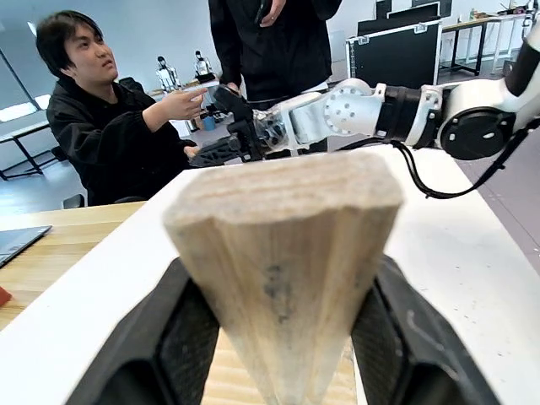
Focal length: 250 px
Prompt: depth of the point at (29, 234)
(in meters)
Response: ~0.585m

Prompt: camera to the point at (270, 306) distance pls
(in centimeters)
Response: ~6.8cm

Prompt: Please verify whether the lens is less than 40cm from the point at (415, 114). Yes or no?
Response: yes

